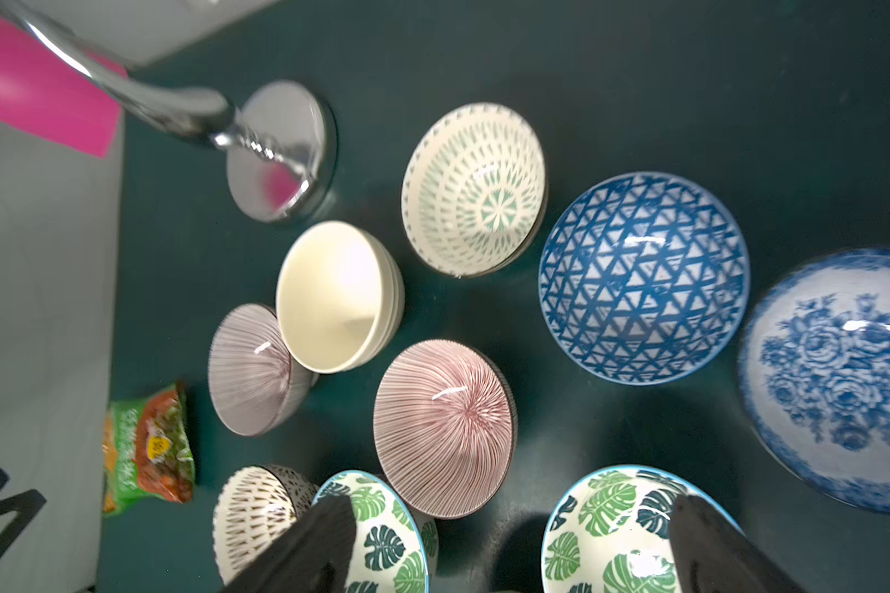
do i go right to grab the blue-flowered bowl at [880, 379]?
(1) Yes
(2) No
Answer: (1)
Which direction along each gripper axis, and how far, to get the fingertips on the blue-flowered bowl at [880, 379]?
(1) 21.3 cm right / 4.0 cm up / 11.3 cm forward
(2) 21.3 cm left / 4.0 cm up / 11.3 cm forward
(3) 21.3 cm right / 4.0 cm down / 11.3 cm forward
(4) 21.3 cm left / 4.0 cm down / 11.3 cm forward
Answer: (3)
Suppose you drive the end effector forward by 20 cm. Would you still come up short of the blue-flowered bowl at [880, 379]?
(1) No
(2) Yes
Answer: (1)
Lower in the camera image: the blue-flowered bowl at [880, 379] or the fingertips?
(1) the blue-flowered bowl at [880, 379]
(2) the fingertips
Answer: (2)
